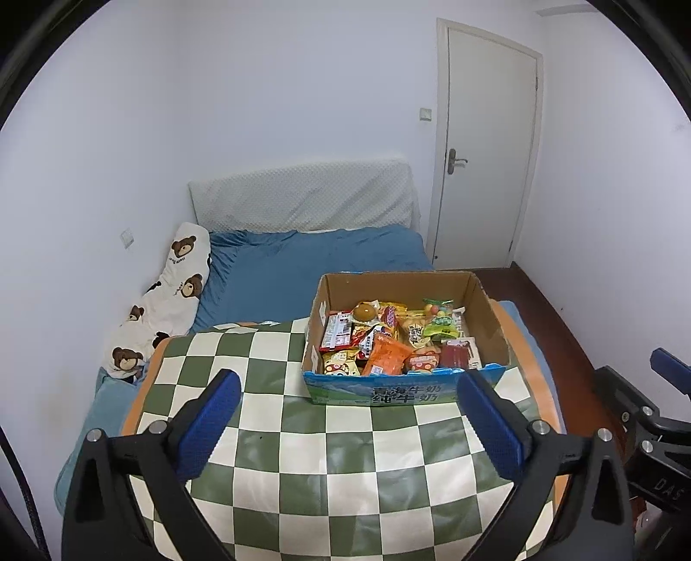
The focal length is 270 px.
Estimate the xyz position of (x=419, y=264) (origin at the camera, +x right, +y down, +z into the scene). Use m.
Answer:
(0.390, -0.142, 1.365)

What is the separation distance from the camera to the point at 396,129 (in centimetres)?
141.2

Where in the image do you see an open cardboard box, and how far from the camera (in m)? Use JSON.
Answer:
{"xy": [493, 322], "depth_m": 0.430}

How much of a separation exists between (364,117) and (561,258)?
1.66 meters

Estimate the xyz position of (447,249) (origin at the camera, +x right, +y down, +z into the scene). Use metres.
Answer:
(0.806, -0.333, 1.990)

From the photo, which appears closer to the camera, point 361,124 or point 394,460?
point 394,460

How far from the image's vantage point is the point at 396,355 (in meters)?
0.44

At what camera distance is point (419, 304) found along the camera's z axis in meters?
0.58

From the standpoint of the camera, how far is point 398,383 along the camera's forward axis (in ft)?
1.21

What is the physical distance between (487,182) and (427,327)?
1675mm

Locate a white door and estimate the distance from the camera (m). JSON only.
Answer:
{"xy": [488, 151], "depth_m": 1.471}

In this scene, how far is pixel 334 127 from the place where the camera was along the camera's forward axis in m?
1.39

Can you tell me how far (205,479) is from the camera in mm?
310

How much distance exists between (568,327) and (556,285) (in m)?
0.34

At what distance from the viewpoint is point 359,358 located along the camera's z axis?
1.592 feet

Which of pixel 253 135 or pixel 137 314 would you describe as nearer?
pixel 137 314

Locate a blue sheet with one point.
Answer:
(315, 268)

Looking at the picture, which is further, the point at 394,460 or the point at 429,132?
the point at 429,132

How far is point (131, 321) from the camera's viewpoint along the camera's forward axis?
0.89 metres

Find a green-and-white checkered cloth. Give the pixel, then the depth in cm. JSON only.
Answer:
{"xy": [328, 466], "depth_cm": 34.9}

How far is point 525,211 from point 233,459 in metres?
2.37

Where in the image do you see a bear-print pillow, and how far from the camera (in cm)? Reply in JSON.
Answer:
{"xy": [173, 285], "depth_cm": 112.8}
